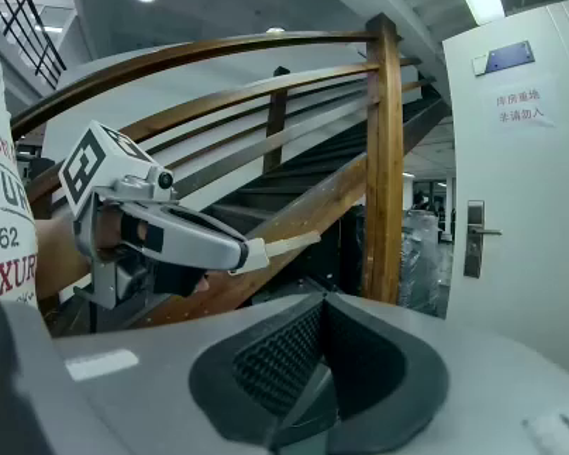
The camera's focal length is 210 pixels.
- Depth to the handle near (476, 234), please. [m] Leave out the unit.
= 0.695
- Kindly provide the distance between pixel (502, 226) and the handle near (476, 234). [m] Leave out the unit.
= 0.117
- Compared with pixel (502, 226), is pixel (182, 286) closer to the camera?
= Yes.
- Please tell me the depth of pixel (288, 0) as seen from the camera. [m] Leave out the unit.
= 1.390
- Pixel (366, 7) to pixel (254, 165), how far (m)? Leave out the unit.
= 1.788
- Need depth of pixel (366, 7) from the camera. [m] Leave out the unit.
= 0.841
